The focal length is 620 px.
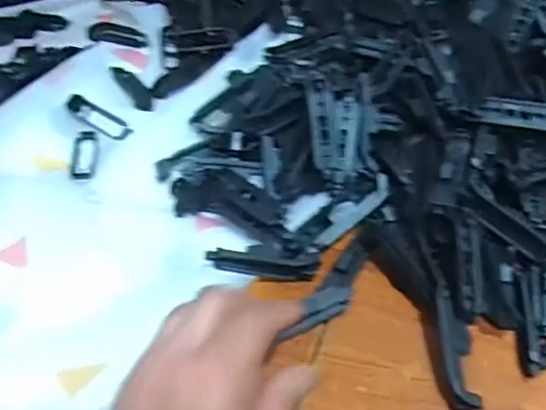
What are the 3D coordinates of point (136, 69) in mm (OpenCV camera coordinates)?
(-120, -120, 551)

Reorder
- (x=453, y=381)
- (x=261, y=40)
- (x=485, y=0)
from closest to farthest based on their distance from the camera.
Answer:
(x=453, y=381), (x=485, y=0), (x=261, y=40)

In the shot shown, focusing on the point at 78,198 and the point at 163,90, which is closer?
the point at 78,198

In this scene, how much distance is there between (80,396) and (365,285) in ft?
0.613

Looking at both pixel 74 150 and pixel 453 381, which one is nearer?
pixel 453 381

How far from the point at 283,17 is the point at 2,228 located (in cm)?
31.6

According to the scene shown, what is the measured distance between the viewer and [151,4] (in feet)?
2.012

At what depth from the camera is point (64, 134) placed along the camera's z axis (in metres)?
0.496

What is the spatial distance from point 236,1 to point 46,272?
314 millimetres

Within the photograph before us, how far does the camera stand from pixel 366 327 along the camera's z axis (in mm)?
387

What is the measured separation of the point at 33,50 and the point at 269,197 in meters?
0.301

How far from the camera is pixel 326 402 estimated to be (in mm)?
360

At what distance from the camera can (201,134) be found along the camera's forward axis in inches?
19.59

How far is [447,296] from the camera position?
374 millimetres

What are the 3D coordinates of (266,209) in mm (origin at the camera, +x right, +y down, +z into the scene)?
(-4, 3, 430)

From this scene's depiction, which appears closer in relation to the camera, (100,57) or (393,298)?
(393,298)

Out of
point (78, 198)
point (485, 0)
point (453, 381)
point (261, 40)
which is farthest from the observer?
point (261, 40)

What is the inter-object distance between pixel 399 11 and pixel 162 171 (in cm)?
23.3

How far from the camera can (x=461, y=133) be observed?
1.440ft

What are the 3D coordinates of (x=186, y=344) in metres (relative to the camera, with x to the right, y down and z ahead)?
(-0.039, 0.064, 0.284)

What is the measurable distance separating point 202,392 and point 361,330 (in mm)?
150

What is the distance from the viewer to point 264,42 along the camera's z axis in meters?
0.576

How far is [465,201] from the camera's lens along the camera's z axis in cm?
40.7
